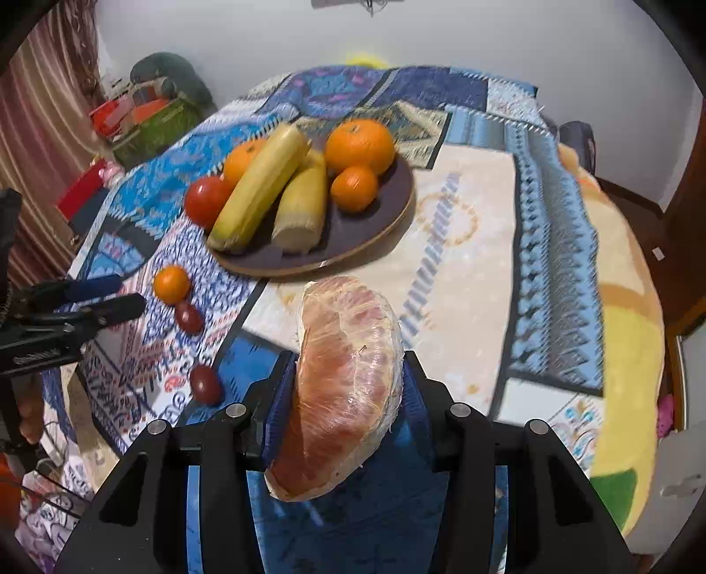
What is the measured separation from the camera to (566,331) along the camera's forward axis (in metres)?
0.140

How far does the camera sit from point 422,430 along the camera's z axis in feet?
0.242

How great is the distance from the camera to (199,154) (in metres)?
0.319

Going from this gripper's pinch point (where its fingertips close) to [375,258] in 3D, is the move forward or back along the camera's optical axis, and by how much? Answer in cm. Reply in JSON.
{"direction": "forward", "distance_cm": 6.2}

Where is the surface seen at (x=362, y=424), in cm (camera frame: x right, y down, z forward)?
(0.6, 4.7, 8.9)

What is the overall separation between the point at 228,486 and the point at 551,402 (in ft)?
0.551

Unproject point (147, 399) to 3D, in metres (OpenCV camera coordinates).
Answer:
(-0.141, 0.076, 0.147)

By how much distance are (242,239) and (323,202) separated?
6.6 cm

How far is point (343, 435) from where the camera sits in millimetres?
88

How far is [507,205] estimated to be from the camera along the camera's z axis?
0.204 m

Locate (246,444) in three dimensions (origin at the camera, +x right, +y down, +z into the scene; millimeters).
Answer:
(-28, 43, 66)

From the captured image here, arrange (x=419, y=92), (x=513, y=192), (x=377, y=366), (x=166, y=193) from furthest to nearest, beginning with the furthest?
(x=419, y=92), (x=166, y=193), (x=513, y=192), (x=377, y=366)

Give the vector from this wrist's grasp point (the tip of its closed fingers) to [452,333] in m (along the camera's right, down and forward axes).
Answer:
(0.065, -0.012, 0.028)

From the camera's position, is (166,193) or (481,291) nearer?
(481,291)

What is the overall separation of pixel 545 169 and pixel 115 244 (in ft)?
1.678

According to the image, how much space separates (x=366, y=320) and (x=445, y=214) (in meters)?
0.144

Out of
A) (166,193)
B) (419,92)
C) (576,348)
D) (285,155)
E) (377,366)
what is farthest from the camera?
(419,92)

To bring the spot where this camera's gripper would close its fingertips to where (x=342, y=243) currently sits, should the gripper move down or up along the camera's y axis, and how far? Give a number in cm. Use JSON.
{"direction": "up", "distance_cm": 7.0}

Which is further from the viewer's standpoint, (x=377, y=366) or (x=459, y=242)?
(x=459, y=242)

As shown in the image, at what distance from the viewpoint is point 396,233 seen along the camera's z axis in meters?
0.201

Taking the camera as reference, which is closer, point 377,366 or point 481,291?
point 377,366

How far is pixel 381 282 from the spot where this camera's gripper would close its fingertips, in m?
0.071

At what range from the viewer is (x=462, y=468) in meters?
0.052

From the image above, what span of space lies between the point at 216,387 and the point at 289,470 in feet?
0.263

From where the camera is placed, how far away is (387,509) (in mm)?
106

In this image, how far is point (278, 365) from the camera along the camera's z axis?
0.336 ft

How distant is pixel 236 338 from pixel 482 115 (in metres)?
0.449
